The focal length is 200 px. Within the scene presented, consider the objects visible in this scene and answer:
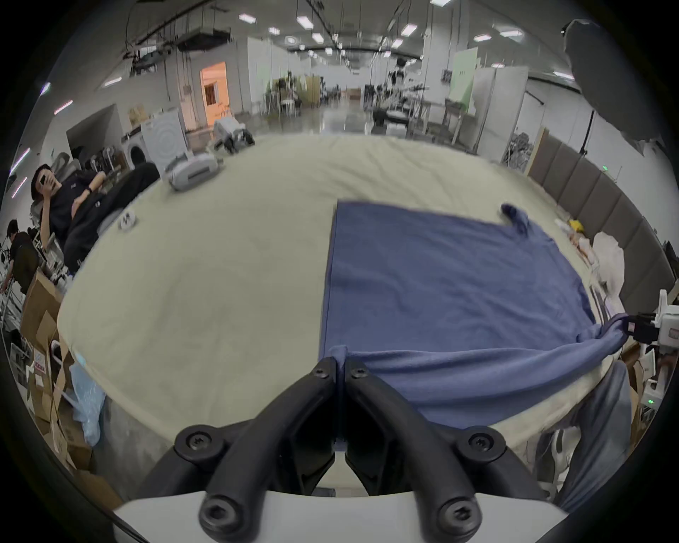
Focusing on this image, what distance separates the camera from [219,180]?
19.20 inches

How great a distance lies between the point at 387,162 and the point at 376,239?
15.90 inches

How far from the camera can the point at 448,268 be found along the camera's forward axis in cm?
29.0

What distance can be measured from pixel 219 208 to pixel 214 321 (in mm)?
286

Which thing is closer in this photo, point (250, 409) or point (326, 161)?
point (250, 409)

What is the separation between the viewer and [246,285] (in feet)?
0.836

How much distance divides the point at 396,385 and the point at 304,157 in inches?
25.83

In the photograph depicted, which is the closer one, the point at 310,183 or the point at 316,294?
the point at 316,294

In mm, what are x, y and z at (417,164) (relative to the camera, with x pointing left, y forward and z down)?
(-262, 587, -367)

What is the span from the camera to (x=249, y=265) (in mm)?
279

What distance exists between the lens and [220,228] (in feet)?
1.104

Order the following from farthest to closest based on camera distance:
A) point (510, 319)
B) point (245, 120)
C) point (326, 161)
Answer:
point (245, 120), point (326, 161), point (510, 319)

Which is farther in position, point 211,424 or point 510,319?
point 510,319

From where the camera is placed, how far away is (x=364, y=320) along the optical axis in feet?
0.756

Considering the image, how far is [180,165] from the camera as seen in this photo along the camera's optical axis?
42.4 centimetres

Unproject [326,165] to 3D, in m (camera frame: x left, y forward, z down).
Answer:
(0.038, 0.529, -0.310)

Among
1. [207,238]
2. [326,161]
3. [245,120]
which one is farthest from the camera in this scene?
[245,120]

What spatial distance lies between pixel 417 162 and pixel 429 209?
336 mm

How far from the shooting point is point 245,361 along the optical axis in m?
0.189

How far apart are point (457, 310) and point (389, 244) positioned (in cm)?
14.8

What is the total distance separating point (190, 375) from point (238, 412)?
0.075m

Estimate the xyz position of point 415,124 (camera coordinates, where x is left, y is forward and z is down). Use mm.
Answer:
(-1558, 3216, -3029)

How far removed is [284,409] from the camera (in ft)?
0.204
